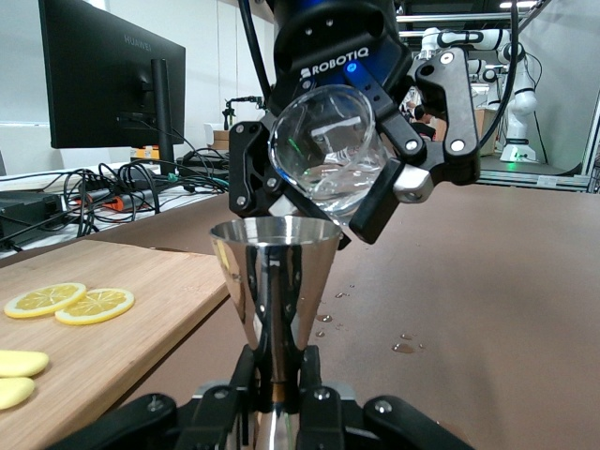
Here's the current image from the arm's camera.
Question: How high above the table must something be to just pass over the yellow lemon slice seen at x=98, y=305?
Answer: 0.9 inches

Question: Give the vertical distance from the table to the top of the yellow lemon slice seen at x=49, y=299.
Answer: 1.0 inches

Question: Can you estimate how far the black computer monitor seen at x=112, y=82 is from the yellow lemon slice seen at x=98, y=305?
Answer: 30.9 inches

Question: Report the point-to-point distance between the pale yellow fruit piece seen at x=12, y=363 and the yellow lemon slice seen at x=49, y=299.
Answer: 3.8 inches

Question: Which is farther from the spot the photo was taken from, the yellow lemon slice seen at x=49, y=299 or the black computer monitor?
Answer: The black computer monitor

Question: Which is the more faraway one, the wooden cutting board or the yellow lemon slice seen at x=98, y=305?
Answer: The yellow lemon slice

